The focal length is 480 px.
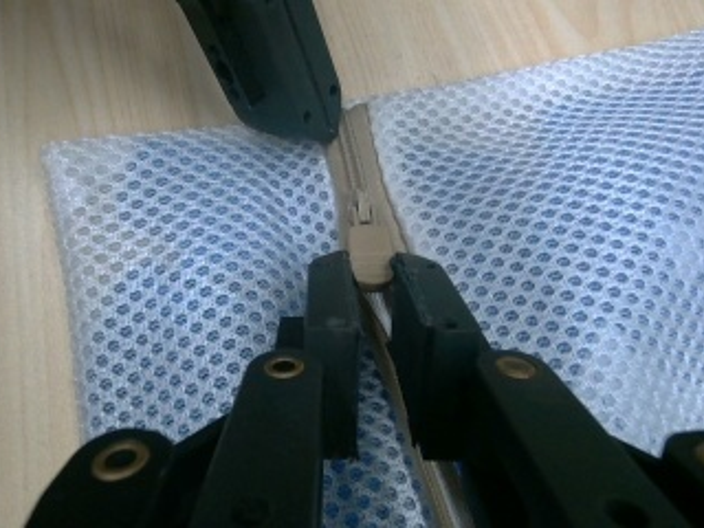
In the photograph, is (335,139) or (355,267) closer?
(355,267)

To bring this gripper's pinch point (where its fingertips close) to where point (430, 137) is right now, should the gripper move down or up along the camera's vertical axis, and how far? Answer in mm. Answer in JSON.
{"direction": "up", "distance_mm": 40}

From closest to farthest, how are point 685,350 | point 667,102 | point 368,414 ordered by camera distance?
point 368,414
point 685,350
point 667,102

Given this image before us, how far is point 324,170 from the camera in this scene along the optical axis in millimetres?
116

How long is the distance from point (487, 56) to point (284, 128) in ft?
0.260

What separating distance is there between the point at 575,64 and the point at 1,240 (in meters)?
0.175

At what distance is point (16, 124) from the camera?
0.126m

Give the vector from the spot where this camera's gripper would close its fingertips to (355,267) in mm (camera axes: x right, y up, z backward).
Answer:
(-3, 6, 14)

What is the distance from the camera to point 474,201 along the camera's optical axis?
119mm

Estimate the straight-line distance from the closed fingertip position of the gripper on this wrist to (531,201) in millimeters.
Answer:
46

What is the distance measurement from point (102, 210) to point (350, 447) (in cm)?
7.1

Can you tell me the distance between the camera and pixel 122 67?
0.443 feet

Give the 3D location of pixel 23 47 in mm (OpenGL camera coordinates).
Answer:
(-94, 62, -132)

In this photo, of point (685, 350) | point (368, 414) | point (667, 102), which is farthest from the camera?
point (667, 102)

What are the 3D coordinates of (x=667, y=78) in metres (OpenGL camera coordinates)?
(0.100, 0.059, -0.156)

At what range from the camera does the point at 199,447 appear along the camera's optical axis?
64mm

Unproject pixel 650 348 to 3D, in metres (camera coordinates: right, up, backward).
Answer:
(0.068, -0.019, -0.112)

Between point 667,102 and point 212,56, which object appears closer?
point 212,56

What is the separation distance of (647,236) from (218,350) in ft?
0.338

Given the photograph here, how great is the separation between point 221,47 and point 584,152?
0.094 metres

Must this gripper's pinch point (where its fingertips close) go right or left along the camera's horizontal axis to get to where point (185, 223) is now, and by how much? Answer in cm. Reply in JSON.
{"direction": "left", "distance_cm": 3.9}

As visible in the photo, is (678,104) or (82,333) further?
(678,104)

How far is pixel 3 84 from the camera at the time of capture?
0.128 m

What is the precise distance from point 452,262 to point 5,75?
13.3cm

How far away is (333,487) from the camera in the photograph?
9.0cm

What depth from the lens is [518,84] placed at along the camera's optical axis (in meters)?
0.141

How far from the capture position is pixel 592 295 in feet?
0.359
